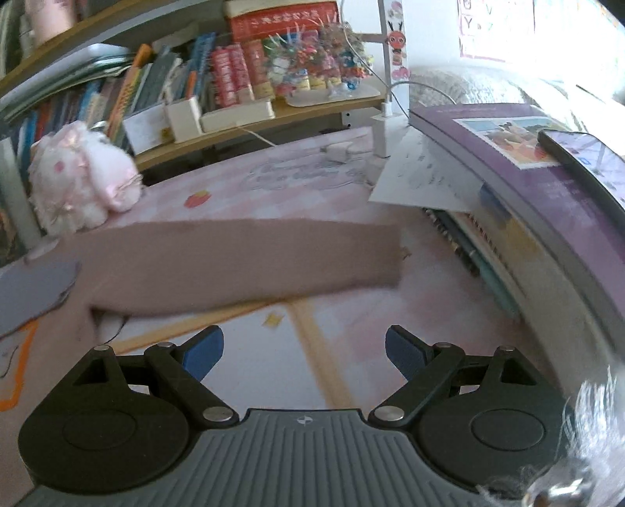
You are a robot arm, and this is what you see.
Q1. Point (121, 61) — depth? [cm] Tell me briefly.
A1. In this image, the depth of point (121, 61) is roughly 34.1 cm.

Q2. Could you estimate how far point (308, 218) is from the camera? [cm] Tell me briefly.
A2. Point (308, 218) lies at roughly 29.4 cm from the camera.

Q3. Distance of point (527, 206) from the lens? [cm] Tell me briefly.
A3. The camera sees point (527, 206) at a depth of 10.6 cm.

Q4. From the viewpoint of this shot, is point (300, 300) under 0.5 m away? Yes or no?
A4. Yes.

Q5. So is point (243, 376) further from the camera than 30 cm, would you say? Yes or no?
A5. No.

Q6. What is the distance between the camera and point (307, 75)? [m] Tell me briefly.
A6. In this image, the depth of point (307, 75) is roughly 0.429 m.

